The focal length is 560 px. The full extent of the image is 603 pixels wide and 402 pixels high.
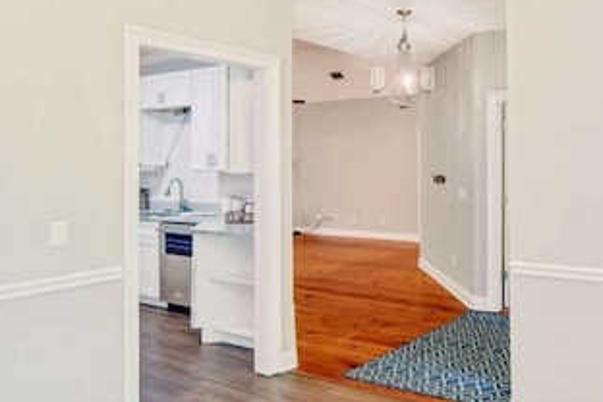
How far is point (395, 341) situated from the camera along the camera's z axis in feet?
15.2

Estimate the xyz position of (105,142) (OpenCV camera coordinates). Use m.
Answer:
(-1.00, -0.33, 3.16)

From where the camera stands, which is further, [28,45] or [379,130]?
[379,130]

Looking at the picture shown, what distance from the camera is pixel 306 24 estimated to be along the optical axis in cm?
520

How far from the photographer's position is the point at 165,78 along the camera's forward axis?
601 centimetres

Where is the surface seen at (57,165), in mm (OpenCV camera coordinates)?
(-1162, -193, 2996)

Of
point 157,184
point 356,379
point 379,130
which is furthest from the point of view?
point 379,130

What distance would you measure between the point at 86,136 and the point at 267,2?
152 cm

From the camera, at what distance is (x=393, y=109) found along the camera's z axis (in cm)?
981

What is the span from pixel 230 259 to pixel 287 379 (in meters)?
1.26

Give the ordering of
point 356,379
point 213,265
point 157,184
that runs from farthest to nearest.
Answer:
1. point 157,184
2. point 213,265
3. point 356,379

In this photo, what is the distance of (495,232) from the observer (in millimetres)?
5382

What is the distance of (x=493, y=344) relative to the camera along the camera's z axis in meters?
4.39

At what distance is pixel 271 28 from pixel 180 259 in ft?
9.01

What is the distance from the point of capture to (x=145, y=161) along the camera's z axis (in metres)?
6.70

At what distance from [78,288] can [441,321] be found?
3188 millimetres

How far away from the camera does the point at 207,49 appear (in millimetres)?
3492

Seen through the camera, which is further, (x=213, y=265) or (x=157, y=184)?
(x=157, y=184)

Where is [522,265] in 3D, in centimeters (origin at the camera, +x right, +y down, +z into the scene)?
(120, 35, 294)

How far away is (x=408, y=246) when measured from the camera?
943 cm

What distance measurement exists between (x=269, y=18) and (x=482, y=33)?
251cm

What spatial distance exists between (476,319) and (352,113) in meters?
5.95
